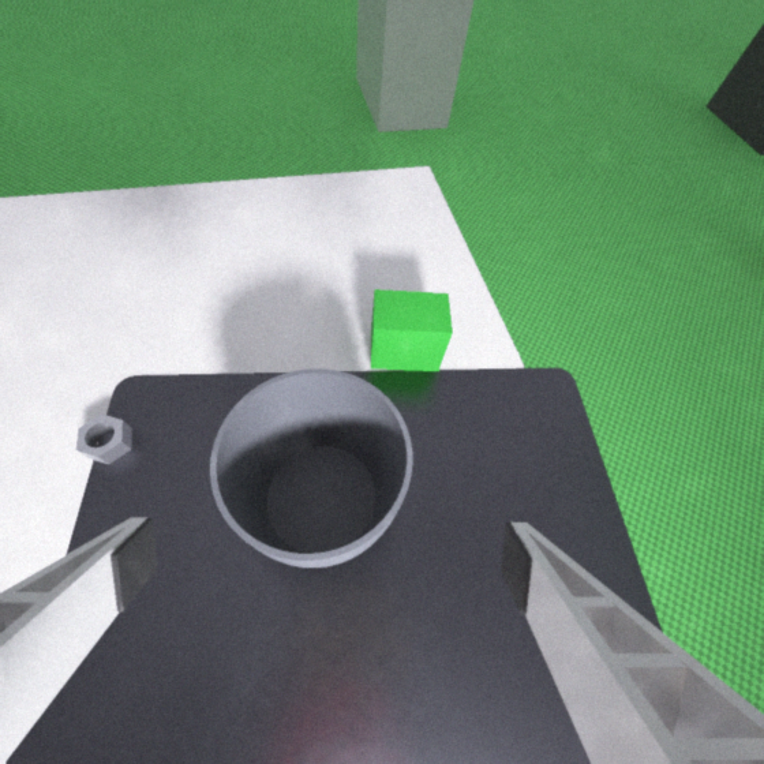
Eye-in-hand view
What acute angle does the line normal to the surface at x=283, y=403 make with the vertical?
88 degrees.
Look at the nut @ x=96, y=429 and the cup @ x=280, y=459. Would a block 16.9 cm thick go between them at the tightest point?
No.
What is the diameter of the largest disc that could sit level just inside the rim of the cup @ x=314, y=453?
8.5 cm.
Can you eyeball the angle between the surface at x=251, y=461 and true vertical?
8 degrees.
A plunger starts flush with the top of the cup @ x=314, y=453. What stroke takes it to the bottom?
7.6 cm.
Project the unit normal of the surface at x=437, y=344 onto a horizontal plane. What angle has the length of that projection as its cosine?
0 degrees.
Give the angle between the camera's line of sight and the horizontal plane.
60 degrees.
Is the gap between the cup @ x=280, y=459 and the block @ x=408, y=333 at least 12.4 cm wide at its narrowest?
No.
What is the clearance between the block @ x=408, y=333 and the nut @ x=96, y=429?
16.6 cm.
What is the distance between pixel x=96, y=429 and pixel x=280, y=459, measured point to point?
12.0 cm.
